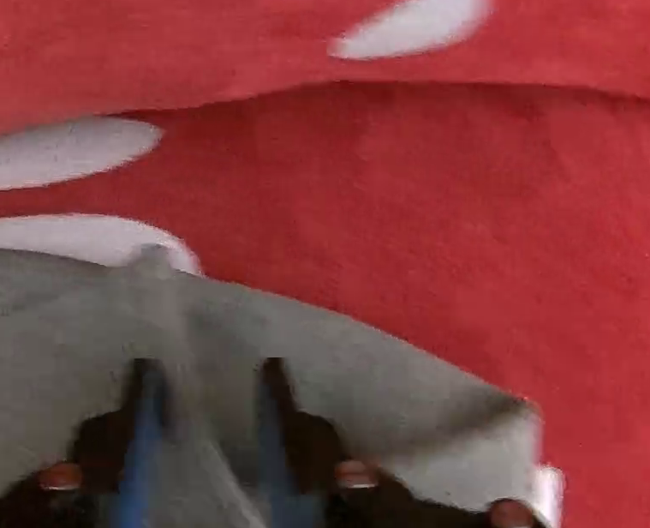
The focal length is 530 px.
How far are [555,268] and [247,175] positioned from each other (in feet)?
0.32

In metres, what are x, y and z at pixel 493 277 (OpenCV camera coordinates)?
(0.049, 0.004, 0.146)

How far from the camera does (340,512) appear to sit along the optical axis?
0.254 feet

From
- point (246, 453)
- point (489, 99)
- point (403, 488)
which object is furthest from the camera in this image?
point (489, 99)

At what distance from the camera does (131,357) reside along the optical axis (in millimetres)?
126

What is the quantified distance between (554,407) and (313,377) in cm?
7.1

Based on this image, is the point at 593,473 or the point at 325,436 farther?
the point at 593,473

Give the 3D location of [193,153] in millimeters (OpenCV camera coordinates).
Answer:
(-37, -32, 146)

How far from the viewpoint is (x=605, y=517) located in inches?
5.14

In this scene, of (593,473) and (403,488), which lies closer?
(403,488)

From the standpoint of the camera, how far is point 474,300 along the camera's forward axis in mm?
144

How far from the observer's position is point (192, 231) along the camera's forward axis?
0.14 metres

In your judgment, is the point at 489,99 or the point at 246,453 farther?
the point at 489,99

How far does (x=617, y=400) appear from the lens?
141 millimetres

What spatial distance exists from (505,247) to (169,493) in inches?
4.43

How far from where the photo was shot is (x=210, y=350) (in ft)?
0.43

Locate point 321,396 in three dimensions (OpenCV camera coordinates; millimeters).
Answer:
(0, 34, 133)

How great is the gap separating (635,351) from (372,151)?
4.15 inches

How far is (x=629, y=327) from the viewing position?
14.8cm

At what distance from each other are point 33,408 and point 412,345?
10.0cm

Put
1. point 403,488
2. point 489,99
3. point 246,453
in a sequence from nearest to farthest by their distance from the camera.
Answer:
point 403,488 < point 246,453 < point 489,99

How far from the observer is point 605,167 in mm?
159

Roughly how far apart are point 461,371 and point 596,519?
6.7 centimetres
